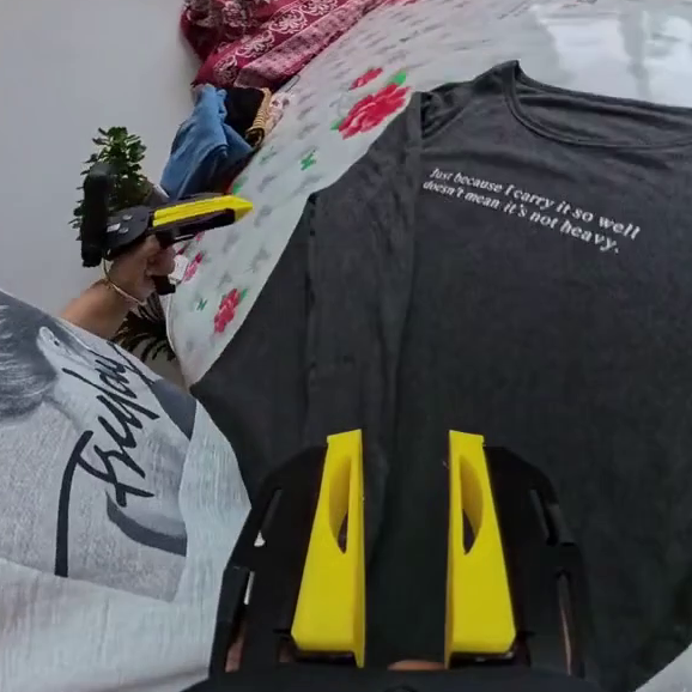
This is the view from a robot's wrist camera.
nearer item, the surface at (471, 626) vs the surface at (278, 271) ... the surface at (471, 626)
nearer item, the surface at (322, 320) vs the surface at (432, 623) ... the surface at (432, 623)
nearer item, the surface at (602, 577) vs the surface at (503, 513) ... the surface at (503, 513)
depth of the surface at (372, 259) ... 29.9 cm
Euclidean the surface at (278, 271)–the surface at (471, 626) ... 40.0 cm
